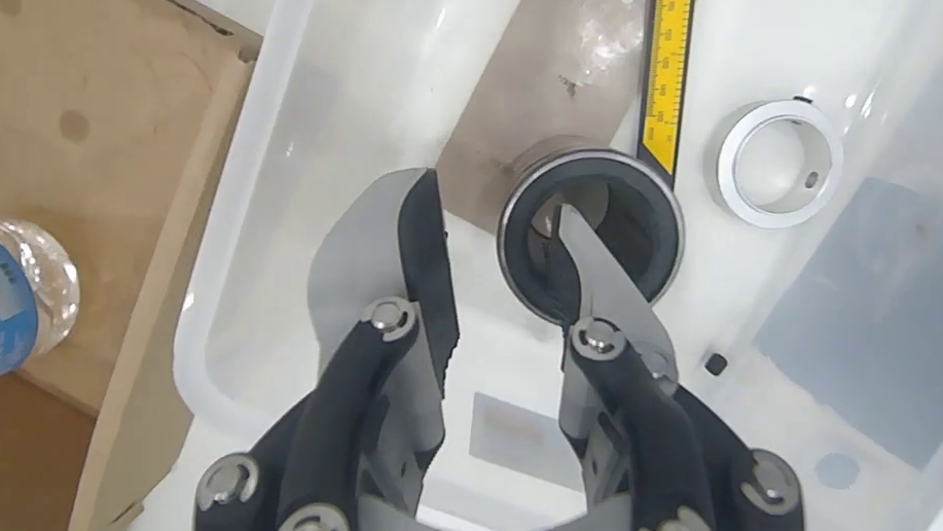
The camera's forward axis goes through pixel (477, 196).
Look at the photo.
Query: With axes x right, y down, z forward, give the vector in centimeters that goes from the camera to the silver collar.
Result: (9.3, -1.6, 19.2)
